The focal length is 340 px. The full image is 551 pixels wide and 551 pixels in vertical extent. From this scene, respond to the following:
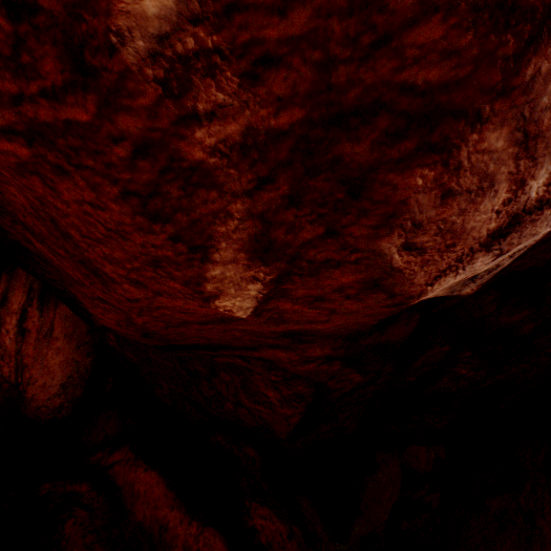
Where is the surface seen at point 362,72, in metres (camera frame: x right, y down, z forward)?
(0.48, -1.12, 1.81)

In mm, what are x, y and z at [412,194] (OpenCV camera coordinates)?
(968, -573, 2341)

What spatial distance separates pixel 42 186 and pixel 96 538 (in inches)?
188

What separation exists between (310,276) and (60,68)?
215 centimetres

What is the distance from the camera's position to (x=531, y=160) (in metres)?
2.35

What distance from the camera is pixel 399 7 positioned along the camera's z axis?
1601 mm

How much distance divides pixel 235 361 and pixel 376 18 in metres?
4.35

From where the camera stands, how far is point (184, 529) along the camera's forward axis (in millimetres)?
4681

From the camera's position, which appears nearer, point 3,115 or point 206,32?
point 206,32

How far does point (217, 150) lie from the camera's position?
78.6 inches

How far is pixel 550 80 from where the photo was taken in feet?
6.41

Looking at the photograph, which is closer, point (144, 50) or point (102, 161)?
point (144, 50)

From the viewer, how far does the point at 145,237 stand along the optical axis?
2424 mm

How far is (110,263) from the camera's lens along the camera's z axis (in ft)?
9.16

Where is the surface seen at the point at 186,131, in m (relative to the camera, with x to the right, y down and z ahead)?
(-0.51, -0.82, 1.87)

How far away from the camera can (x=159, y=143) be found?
6.29 feet

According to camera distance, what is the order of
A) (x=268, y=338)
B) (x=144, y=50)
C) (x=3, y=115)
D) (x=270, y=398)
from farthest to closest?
(x=270, y=398) → (x=268, y=338) → (x=3, y=115) → (x=144, y=50)

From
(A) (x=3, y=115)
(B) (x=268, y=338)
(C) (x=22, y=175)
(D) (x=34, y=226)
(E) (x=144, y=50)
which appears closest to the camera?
(E) (x=144, y=50)

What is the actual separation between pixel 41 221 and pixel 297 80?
104 inches

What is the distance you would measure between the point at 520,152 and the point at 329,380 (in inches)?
141

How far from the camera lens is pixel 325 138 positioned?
208cm

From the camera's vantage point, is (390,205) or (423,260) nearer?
(390,205)

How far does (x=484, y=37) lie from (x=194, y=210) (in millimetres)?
1938
